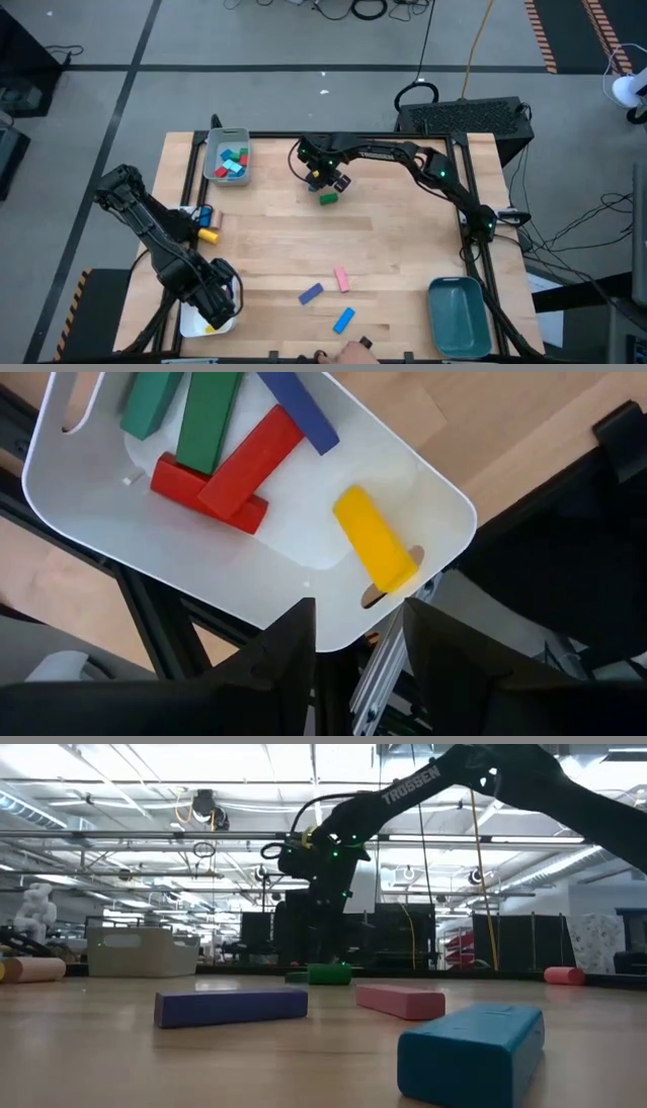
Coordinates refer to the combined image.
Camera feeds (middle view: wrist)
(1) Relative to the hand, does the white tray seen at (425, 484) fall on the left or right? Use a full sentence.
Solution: To bring the tool in line with the white tray seen at (425, 484), nudge it right.
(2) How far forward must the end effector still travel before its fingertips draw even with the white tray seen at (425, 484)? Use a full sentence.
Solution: The axial distance from the jaws to the white tray seen at (425, 484) is 13.3 centimeters.
